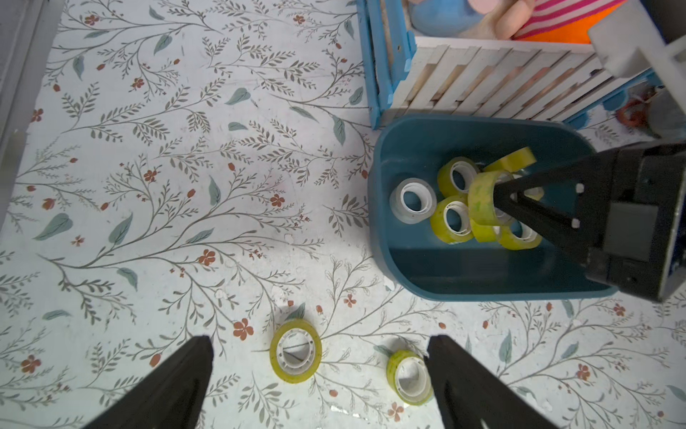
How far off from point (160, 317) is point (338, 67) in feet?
1.106

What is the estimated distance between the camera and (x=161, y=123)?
27.5cm

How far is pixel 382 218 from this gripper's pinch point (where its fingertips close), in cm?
13.5

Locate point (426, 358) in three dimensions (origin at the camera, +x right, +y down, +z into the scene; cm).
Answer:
(10.1, 13.8, 24.2)

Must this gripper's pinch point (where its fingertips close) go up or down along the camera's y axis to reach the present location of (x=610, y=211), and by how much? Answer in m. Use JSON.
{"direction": "up", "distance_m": 0.051}

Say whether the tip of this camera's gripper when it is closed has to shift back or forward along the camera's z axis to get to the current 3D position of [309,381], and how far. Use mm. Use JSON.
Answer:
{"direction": "forward", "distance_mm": 133}

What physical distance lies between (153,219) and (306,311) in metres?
0.181

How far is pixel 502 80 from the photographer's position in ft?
0.876

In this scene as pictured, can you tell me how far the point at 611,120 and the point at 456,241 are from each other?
30.4 cm

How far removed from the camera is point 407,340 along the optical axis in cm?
24.7

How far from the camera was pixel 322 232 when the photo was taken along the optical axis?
0.266 metres

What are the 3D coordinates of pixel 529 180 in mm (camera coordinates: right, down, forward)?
(165, -24, 194)

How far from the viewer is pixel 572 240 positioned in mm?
165

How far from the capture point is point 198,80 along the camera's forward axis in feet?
0.959

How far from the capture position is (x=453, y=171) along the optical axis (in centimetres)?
29.3

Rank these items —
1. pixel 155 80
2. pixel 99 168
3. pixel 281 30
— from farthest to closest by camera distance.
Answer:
pixel 281 30 > pixel 155 80 > pixel 99 168

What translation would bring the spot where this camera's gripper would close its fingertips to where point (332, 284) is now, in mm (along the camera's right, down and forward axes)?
(6, 21, 158)

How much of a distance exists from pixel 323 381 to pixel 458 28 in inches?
14.49

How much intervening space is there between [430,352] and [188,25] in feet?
1.359

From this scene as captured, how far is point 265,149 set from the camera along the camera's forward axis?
0.280m

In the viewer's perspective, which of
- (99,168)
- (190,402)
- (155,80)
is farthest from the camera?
(155,80)

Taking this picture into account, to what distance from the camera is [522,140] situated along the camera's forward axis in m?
0.270

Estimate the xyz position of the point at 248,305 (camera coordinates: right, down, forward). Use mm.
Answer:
(-77, 87, 239)

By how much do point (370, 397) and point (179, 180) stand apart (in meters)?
0.285

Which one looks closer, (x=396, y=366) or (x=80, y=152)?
(x=396, y=366)

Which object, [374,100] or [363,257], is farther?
[374,100]

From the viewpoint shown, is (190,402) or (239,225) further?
(239,225)
